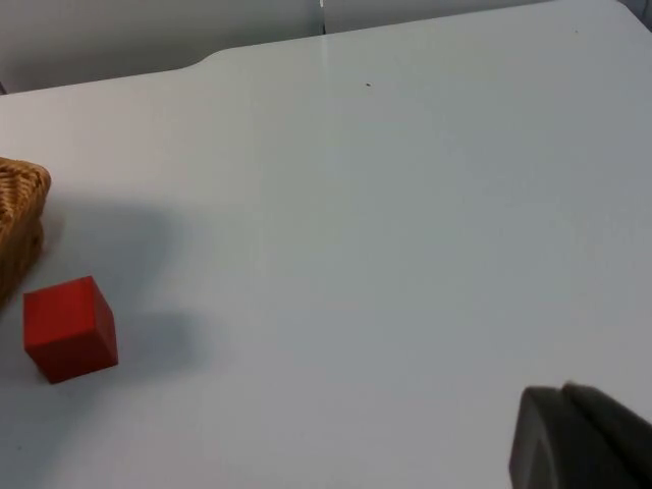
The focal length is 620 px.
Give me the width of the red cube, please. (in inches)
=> Something like 2.5 in.
